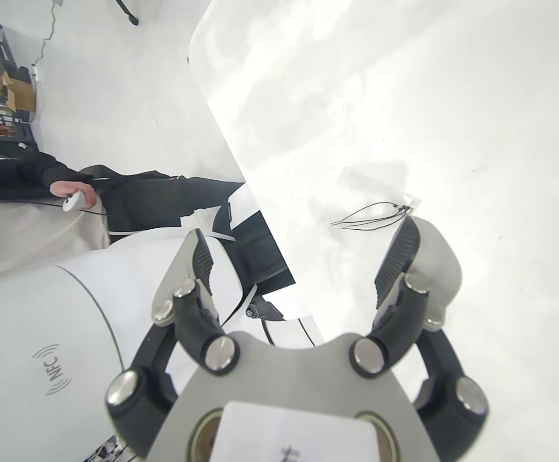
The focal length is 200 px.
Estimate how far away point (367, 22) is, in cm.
23.3
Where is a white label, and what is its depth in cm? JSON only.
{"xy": [259, 433], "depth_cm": 4.2}
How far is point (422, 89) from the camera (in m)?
0.22
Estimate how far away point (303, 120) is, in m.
0.29
